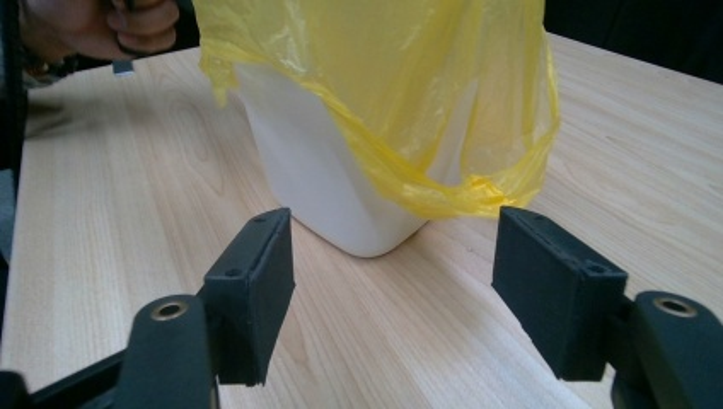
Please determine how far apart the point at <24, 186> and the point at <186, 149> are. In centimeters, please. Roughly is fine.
~12 centimeters
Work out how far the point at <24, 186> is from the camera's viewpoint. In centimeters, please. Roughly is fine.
About 27 centimeters from the camera.
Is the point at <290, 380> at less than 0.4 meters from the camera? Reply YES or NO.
YES.
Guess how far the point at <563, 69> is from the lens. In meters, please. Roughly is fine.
Looks like 0.41 meters.
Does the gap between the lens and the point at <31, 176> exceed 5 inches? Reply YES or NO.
YES.
